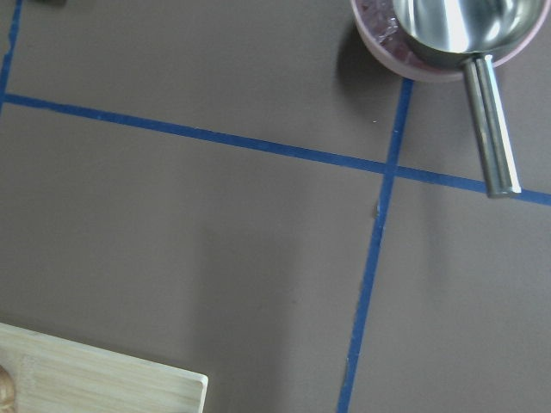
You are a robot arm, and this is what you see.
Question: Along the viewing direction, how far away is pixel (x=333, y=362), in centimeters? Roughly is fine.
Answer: 37 centimeters

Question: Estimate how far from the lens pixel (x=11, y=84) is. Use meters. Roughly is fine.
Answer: 0.41 meters

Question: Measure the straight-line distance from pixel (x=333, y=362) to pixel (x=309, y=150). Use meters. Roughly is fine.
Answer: 0.20 meters

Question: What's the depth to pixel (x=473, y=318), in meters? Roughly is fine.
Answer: 0.36 meters

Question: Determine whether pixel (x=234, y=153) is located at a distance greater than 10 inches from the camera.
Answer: yes

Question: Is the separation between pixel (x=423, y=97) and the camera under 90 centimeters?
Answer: yes

